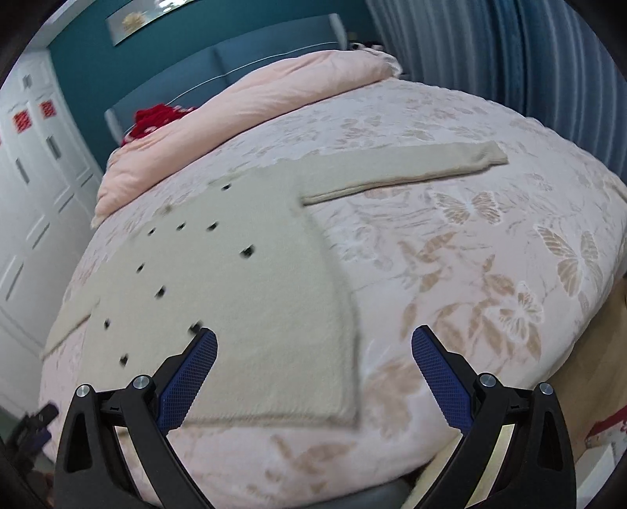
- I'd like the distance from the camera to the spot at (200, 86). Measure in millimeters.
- About 1242 mm.
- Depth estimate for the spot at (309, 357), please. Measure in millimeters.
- About 205 mm.
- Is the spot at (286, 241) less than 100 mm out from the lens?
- No.
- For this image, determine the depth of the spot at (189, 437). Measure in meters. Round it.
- About 0.18 m.
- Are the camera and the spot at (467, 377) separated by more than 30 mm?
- Yes.
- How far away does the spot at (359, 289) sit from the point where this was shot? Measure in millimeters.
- About 250 mm.
